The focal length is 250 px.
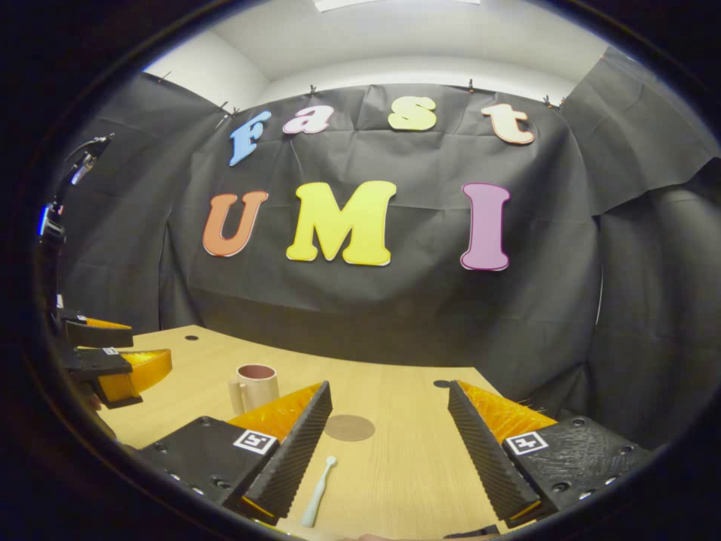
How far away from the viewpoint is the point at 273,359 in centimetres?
66.9

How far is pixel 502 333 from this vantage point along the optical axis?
0.636 metres

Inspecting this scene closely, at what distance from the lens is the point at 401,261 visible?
2.428 feet

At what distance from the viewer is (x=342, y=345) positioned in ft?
2.490

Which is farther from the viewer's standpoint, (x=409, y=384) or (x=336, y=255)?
(x=336, y=255)

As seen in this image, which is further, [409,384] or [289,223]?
[289,223]

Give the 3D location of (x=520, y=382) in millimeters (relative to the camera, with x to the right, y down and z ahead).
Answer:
(519, 430, 587)

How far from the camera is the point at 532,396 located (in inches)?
21.98

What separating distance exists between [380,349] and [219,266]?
737 millimetres

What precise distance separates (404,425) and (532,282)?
0.607m

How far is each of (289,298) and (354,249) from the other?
0.293m

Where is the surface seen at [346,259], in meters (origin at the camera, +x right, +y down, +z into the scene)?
(-0.046, -0.040, 0.785)

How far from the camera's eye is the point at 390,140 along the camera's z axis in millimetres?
831

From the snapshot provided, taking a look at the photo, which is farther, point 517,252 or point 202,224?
point 202,224

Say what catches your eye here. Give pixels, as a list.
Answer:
- toothbrush [318, 491]

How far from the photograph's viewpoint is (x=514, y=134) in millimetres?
672

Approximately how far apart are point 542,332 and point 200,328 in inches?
51.17

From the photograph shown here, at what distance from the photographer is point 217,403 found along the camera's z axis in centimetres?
36.3
